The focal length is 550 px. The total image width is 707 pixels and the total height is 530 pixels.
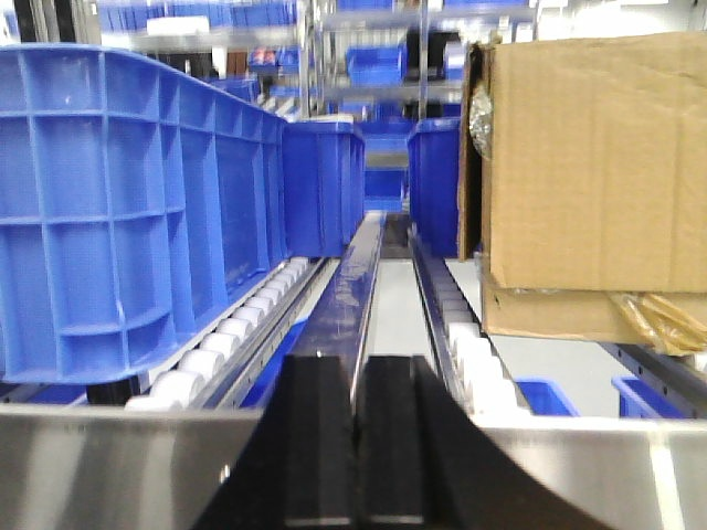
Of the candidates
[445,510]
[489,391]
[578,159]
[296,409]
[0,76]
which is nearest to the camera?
[445,510]

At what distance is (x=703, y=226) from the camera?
1.092 ft

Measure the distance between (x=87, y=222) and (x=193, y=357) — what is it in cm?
11.6

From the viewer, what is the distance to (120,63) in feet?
0.869

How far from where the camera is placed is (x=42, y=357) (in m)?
0.272

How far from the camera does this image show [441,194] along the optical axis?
68.6cm

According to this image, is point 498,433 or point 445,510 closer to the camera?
point 445,510

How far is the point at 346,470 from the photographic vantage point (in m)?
0.077

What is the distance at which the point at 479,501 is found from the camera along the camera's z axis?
6.8 cm

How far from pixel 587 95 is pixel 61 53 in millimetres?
288

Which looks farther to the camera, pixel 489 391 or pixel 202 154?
pixel 202 154

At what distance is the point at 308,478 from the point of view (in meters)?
0.076

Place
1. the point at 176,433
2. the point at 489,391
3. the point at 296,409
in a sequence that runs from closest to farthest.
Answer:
the point at 296,409, the point at 176,433, the point at 489,391

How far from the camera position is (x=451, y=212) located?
68.5 cm

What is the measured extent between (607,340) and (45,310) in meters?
0.332

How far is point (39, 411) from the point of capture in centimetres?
21.3

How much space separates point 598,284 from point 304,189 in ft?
1.337

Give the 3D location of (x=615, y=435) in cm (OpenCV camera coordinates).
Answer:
(9.6, 6.9, 20.2)

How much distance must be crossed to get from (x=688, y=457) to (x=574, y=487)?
42 mm

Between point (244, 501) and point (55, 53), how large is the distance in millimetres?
242

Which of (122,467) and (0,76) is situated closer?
(122,467)

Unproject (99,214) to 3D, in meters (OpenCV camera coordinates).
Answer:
(-0.122, -0.016, 0.265)

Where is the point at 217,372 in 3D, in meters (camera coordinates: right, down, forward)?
(-0.086, 0.079, 0.347)
